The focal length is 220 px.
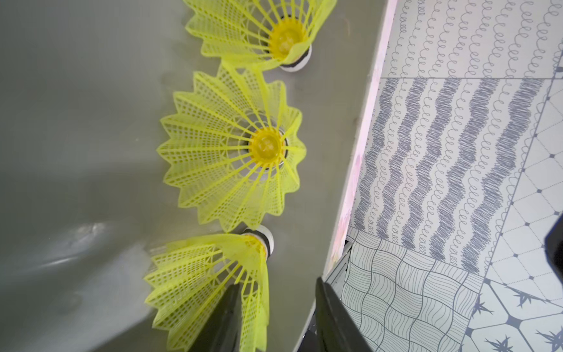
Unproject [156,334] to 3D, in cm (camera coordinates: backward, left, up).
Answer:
(-11.2, 6.5, -7.7)

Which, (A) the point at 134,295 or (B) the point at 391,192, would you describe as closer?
(A) the point at 134,295

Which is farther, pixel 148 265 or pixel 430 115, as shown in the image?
pixel 430 115

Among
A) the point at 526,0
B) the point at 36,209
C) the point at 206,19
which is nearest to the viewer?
the point at 36,209

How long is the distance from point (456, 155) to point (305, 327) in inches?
18.65

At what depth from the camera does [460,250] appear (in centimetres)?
45.4

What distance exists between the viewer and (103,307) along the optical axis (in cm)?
9.3

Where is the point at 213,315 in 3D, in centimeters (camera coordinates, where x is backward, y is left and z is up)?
(-7.5, 2.4, -4.5)

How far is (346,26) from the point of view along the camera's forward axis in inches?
5.65

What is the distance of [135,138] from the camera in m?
0.09

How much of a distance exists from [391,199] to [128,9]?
1.813ft

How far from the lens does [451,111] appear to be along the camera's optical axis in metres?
0.44

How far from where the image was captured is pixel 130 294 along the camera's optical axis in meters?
0.10

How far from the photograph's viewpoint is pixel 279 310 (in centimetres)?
14.8

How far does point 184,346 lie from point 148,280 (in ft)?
0.13

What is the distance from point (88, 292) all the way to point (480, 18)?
64.4cm

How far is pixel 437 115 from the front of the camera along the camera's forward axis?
1.501 feet

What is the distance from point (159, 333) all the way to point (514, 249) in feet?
1.91

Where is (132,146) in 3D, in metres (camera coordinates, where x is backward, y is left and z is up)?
(-0.088, 0.061, 0.011)

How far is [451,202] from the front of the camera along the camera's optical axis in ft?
1.50

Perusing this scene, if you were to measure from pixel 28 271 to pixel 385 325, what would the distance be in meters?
0.67

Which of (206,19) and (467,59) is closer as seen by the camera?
(206,19)

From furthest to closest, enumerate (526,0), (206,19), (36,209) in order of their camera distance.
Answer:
(526,0) > (206,19) > (36,209)
